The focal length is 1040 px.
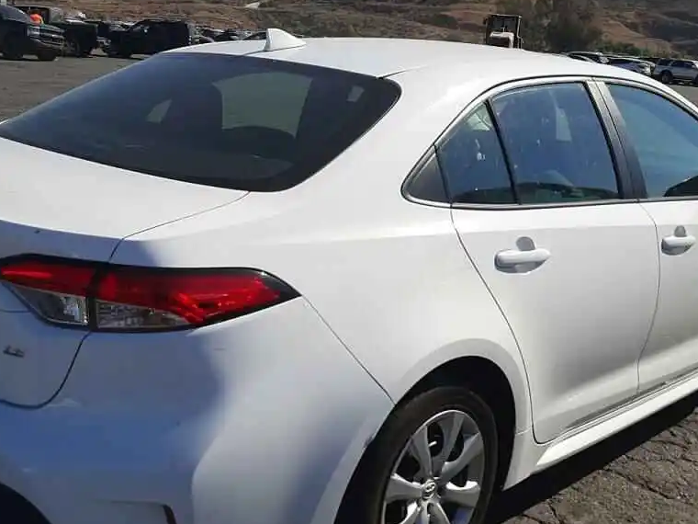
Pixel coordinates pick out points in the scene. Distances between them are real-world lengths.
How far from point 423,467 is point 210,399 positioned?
801 mm

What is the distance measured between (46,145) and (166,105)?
16.7 inches

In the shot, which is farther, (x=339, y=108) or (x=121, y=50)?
(x=121, y=50)

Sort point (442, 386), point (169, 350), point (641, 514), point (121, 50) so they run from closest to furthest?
point (169, 350), point (442, 386), point (641, 514), point (121, 50)

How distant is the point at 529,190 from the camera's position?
135 inches

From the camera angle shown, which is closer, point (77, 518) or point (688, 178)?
point (77, 518)

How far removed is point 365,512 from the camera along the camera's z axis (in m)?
2.78

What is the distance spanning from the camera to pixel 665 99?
170 inches

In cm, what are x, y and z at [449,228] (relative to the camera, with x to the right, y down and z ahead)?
(29, -10, 302)

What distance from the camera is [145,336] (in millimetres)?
2422

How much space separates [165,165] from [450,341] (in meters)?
0.95

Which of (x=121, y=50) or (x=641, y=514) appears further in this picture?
(x=121, y=50)

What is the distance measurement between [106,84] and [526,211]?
1596mm

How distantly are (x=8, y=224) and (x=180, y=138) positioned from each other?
0.79 meters

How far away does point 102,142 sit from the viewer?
3.23 meters

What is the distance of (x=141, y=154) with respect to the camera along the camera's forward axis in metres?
3.09

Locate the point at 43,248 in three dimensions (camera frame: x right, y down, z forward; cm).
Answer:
(-72, -3, 247)

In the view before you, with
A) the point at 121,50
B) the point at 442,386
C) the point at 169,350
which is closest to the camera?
the point at 169,350

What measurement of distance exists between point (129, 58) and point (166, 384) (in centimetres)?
3814

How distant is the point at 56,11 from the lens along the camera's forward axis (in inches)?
2083

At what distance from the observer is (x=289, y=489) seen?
258 cm

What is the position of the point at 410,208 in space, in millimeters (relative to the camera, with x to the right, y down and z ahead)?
(176, -152, 2960)

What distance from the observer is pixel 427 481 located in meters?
3.00
